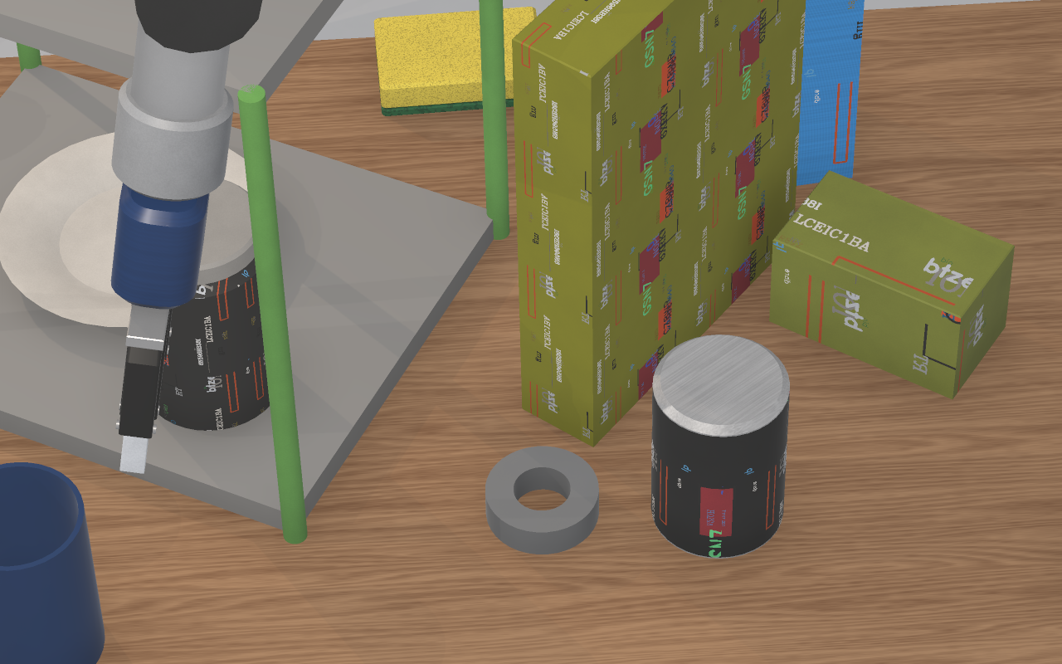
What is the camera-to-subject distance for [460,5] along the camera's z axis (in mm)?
3281

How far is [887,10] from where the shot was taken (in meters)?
2.303

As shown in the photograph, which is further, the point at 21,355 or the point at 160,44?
the point at 21,355

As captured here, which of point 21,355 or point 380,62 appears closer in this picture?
point 21,355

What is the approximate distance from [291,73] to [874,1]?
3.657ft

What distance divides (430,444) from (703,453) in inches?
7.76

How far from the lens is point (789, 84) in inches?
80.85

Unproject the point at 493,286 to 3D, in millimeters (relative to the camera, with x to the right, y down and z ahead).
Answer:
(-22, -27, 2139)

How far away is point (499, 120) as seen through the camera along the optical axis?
2.096 m

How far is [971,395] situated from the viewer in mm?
2073

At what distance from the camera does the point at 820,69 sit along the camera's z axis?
212.6 cm

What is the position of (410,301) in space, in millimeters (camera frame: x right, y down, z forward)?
(-71, -18, 2109)

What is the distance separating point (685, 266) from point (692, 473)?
0.154 m

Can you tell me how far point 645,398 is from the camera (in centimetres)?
207.6

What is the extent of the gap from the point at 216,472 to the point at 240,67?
32.1cm

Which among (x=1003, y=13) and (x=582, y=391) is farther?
(x=1003, y=13)

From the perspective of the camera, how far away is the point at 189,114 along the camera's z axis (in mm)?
1619
